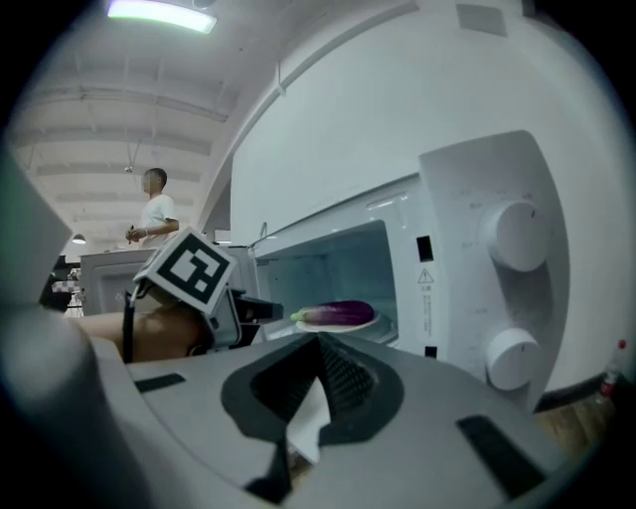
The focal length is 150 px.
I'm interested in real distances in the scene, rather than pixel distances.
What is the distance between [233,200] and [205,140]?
2.562 metres

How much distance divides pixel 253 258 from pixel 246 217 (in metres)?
0.984

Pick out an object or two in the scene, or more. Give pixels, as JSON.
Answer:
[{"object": "person", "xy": [153, 214]}]

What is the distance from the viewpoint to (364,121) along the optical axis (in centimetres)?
46.6

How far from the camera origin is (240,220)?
47.66 inches

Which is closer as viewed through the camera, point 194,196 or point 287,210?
point 287,210

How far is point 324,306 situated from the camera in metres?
0.277

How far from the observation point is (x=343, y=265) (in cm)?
45.5

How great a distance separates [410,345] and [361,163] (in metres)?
0.568

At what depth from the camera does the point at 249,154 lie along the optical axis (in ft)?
3.754

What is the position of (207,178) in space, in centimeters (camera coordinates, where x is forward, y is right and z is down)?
(231.9, -217.0, -149.8)

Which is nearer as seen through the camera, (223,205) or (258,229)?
(258,229)

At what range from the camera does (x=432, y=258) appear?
104mm

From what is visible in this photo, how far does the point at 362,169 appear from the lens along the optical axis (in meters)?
0.488

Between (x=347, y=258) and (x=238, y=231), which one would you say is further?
(x=238, y=231)

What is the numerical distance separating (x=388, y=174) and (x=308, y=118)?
618mm

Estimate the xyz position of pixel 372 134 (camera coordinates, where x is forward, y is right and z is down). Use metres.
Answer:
(0.452, 0.196, -0.450)

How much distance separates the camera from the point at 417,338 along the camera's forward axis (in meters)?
0.114
